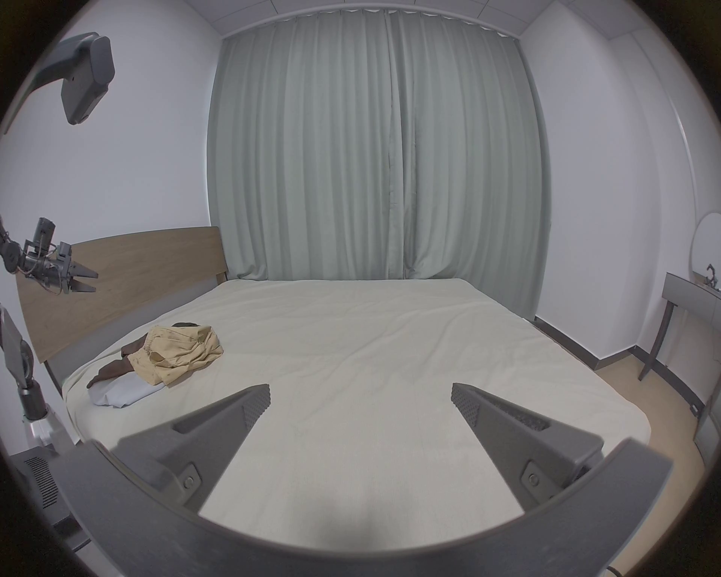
farther from camera: point 396,189 than point 370,371? Return a boolean.
True

farther from camera: point 532,231 than point 462,307? Return a boolean.
True

depth from camera for point 424,170
(in meters) Leave out the unit.
1.21

